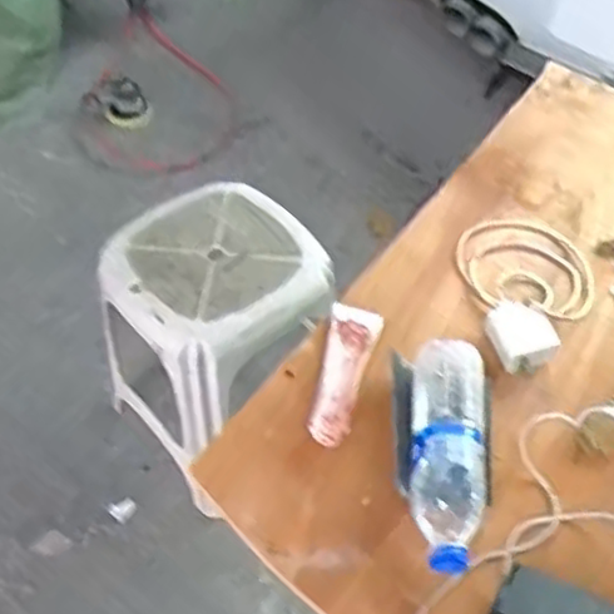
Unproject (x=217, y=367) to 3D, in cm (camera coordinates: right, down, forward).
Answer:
(-13.4, 9.2, 123.8)

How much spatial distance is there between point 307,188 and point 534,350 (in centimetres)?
120.5

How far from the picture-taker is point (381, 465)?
720 millimetres

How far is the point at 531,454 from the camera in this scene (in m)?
0.73

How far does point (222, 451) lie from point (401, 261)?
0.29 meters

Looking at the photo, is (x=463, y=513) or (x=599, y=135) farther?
(x=599, y=135)

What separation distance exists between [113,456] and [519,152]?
903mm

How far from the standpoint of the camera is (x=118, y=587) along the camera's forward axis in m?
1.42

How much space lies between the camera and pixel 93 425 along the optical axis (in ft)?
4.98

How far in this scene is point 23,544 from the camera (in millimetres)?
1500

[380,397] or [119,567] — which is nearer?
[380,397]

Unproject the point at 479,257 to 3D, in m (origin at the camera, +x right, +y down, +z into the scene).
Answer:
(0.185, -0.053, 0.881)

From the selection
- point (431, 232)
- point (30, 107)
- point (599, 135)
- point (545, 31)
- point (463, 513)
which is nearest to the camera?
point (463, 513)

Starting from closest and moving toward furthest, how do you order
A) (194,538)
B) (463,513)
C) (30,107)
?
(463,513)
(194,538)
(30,107)

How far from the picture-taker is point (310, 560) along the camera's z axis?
25.97 inches

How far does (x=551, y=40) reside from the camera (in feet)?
6.00

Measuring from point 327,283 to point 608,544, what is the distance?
26.32 inches

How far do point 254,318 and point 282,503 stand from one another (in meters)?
0.52

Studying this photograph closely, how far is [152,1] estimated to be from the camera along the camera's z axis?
88.08 inches

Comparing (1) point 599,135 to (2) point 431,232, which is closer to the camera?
(2) point 431,232

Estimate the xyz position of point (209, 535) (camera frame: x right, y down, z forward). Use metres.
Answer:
(-0.167, 0.393, 1.396)

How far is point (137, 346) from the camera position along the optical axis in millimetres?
1430

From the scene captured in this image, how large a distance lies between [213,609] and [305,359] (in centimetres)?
75.4
